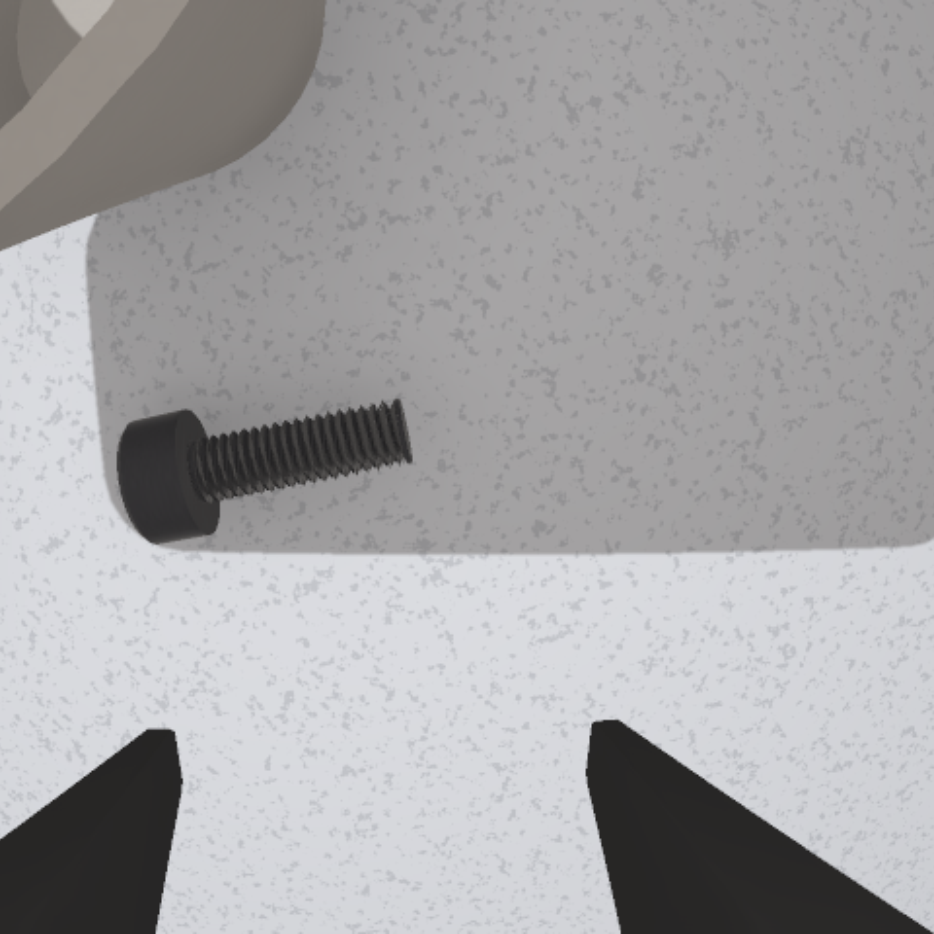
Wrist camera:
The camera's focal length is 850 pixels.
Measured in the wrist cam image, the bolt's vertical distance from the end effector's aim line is 15 mm up.
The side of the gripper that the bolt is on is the left.
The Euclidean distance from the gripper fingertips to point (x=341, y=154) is 84 mm.
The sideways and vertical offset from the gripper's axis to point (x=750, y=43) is 57 mm to the right and 80 mm up.
